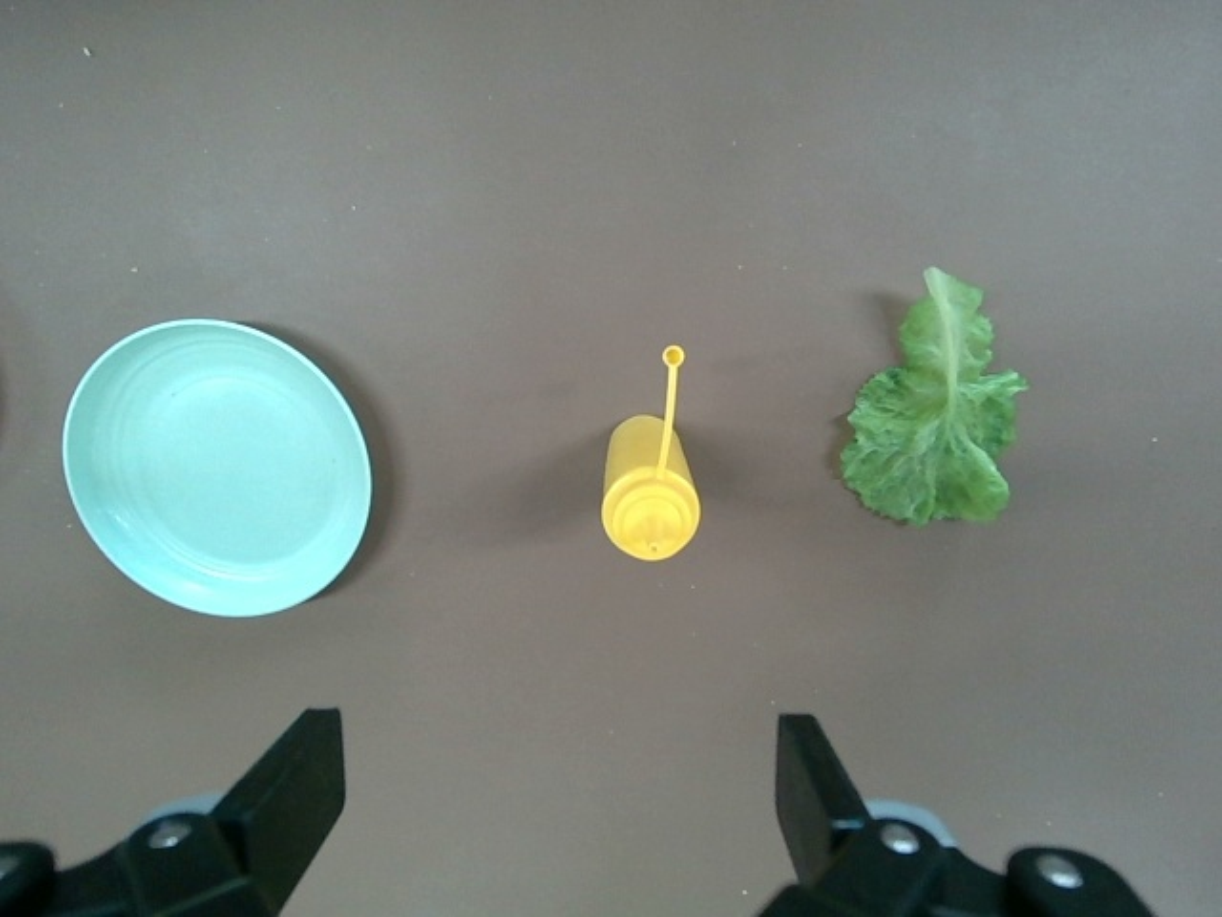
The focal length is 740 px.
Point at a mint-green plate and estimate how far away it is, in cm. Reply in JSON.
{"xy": [218, 457], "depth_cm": 49.1}
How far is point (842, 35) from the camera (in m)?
0.432
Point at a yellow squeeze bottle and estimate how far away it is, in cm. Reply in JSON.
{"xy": [652, 501], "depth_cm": 34.4}
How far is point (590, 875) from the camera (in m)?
0.578
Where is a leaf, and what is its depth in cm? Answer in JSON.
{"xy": [930, 419], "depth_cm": 46.8}
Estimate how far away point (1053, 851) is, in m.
0.100
